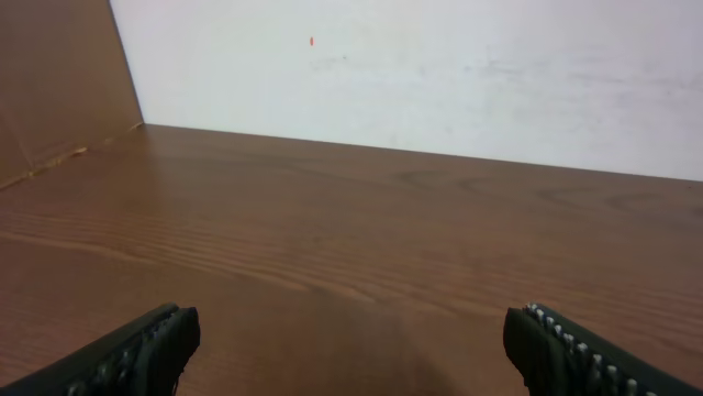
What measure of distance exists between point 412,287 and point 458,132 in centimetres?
33.2

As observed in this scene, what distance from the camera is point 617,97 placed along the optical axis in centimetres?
51.3

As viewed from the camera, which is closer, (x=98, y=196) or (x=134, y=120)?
(x=98, y=196)

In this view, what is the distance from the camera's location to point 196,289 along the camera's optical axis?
331 mm

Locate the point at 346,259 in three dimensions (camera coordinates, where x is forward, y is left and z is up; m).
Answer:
(0.373, 0.008, -0.063)

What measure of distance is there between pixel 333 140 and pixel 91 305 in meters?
0.429

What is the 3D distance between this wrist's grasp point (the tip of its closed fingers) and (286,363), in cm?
20.3

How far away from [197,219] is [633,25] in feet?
2.021

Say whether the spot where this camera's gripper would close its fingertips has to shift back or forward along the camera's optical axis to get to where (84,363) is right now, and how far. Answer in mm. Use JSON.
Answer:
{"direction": "back", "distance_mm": 31}

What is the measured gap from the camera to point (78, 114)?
0.568 metres

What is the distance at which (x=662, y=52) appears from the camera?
0.477 meters

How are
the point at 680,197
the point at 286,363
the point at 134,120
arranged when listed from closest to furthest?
the point at 286,363, the point at 680,197, the point at 134,120

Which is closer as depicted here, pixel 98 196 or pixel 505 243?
pixel 505 243

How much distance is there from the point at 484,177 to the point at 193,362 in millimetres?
446

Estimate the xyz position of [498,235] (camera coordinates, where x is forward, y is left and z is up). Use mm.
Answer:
(414, -167, -43)

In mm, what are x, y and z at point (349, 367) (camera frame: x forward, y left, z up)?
(267, 3, -127)

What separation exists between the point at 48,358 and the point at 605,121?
706 millimetres

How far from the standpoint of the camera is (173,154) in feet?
1.905

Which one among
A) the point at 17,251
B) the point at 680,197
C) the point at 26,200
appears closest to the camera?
the point at 17,251

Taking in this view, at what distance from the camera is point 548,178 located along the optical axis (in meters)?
0.541

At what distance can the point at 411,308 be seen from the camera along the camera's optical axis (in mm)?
318

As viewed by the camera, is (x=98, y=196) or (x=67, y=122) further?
(x=67, y=122)

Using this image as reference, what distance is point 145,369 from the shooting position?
3.16 inches

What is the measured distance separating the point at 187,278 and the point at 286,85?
0.381 meters

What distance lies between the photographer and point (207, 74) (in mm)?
626

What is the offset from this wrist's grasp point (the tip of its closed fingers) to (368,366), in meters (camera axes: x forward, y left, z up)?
(0.174, -0.012, -0.093)

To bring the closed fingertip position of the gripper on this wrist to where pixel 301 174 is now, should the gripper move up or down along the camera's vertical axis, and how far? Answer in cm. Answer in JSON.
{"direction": "up", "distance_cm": 6.9}
